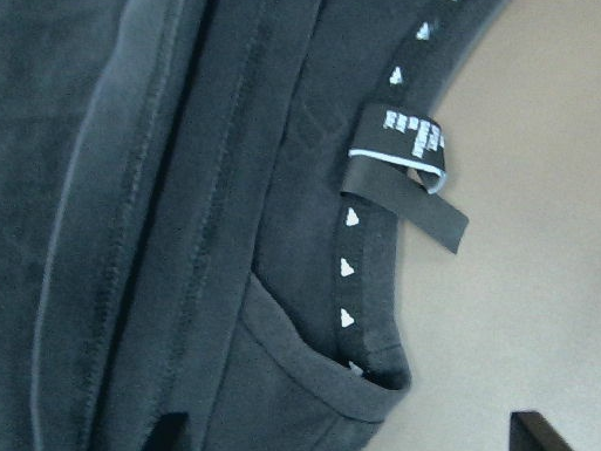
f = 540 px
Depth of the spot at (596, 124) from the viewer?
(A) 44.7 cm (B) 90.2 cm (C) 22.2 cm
(C)
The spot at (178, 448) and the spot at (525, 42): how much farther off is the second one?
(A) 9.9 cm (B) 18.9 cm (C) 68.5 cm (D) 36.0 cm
(A)
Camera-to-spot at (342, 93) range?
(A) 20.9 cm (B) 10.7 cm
(A)
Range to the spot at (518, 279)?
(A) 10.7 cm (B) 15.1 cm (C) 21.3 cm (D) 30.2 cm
(C)
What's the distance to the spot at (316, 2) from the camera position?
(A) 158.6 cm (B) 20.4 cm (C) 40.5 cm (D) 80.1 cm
(B)
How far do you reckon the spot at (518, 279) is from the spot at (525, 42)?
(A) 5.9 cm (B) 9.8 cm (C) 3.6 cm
(B)
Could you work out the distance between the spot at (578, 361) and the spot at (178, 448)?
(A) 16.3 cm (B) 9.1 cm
(A)
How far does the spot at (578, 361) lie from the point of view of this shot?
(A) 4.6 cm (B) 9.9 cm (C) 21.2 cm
(C)
